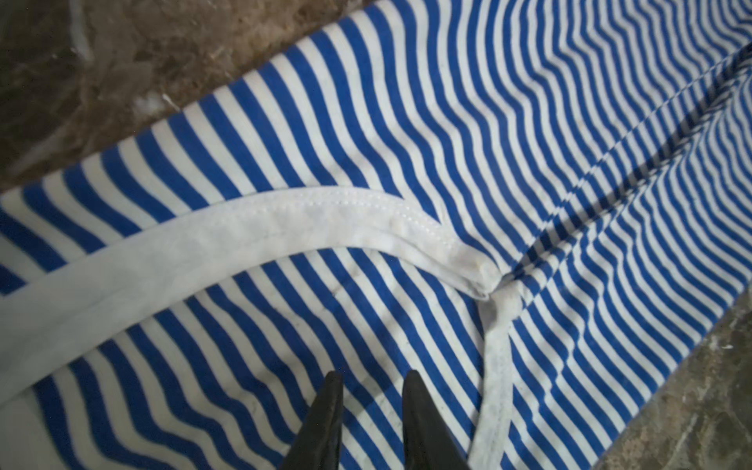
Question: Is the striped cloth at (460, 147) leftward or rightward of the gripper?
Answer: Right

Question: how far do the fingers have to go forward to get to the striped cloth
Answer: ~4.8cm

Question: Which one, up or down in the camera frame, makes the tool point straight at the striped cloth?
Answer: Up

